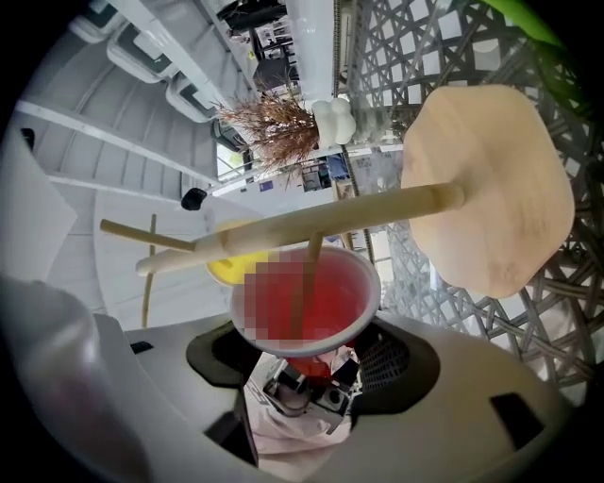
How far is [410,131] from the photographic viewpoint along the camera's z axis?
0.101 m

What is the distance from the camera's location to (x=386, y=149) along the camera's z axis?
190mm

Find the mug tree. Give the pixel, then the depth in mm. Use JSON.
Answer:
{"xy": [377, 212], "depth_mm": 79}

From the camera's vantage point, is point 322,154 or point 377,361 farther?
point 322,154

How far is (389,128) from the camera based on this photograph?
160 millimetres

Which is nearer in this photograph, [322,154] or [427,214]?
[427,214]

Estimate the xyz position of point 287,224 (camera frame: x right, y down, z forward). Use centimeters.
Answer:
(-1.3, -0.9, 8.3)

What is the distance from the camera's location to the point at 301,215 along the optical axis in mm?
83

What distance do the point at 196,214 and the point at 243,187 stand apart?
2438 millimetres

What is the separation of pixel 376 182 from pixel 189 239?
2.672 m

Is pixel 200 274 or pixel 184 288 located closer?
pixel 184 288

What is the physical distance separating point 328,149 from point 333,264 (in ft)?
3.106

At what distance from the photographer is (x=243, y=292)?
0.074 m

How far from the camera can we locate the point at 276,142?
25.2 centimetres

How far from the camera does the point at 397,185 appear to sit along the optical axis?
19.3cm

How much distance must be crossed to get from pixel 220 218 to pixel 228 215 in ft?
0.953

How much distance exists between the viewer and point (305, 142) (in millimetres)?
268

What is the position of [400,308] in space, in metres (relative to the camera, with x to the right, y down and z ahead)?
(0.195, 0.147, 0.257)

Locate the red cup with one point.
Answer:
[314,300]
